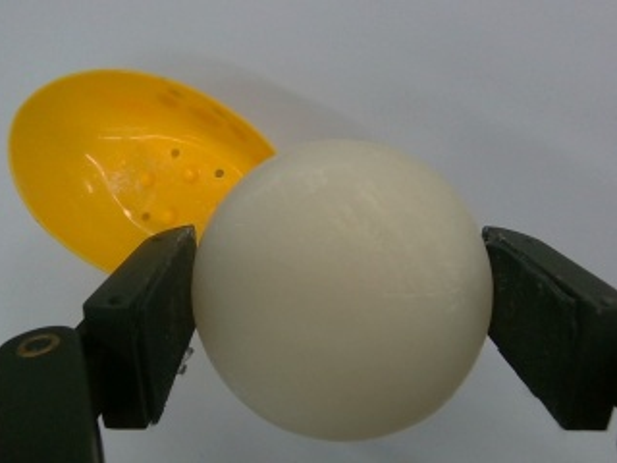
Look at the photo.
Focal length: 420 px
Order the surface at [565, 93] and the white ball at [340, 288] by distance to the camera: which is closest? white ball at [340, 288]
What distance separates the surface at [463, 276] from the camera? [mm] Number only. 86
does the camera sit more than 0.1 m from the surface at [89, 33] Yes
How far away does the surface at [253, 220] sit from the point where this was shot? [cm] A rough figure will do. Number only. 9
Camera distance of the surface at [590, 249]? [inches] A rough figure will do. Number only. 7
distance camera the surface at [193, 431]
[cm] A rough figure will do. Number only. 19
